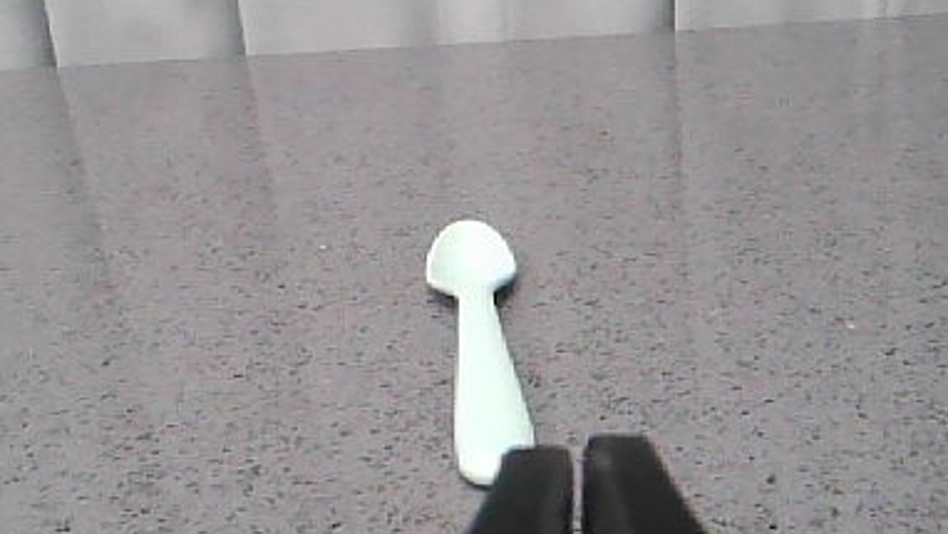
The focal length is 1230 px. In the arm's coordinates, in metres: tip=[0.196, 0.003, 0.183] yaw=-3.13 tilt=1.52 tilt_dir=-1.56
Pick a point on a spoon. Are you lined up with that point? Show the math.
Spoon: at (472, 264)
Going straight down, the gripper lands: below the picture
Offset right in the picture ~ -0.032 m
Offset up in the picture ~ 0.292 m
Picture right, in the arm's axes = (cos(yaw), sin(yaw)) = (cos(-3.13), sin(-3.13)) = (-1.000, -0.012)
Picture up, in the arm's axes = (-sin(yaw), cos(yaw)) = (0.012, -1.000)
Move = offset right * picture right + offset up * picture up = -0.032 * (-1.000, -0.012) + 0.292 * (0.012, -1.000) = (0.036, -0.292) m
Goal = tip + move = (0.196, 0.003) + (0.036, -0.292) = (0.232, -0.289) m
Distance to move = sqrt(0.036**2 + (-0.292)**2) = 0.294 m
Lined up (within 0.02 m)? 0.294 >= 0.02, so no
